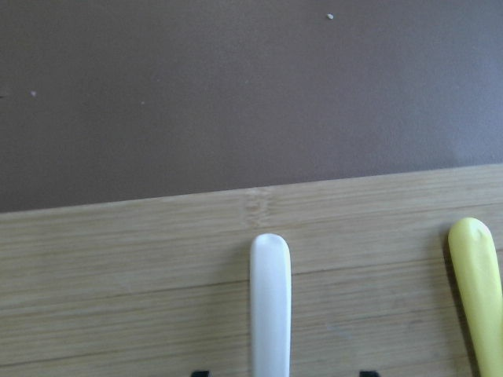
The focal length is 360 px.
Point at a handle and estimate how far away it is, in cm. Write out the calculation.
Position in the image: (269, 258)
Opposite edges: (251, 305), (290, 305)
Apparent size = 290 - 251 = 39 px
True size: about 1.6 cm
Depth = focal length * true size / apparent size = 360 * 1.6 / 39 = 14.8 cm
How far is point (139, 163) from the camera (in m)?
0.18
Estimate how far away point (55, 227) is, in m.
0.16
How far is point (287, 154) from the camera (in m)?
0.19
